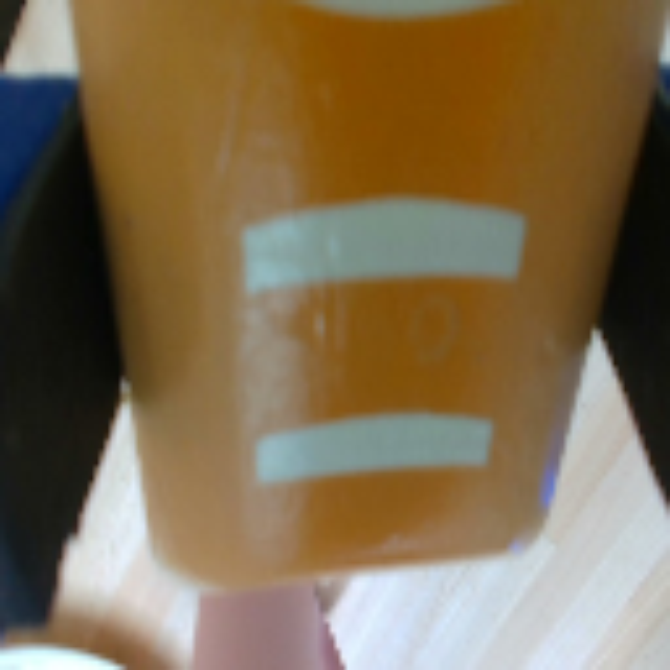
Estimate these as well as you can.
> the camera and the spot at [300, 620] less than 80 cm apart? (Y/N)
Y
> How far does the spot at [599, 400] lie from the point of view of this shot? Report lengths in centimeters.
40.8 cm
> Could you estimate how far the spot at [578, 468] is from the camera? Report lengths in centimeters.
42.3 cm
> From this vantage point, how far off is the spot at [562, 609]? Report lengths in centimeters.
45.9 cm
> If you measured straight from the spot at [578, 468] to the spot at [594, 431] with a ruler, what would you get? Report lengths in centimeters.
2.1 cm
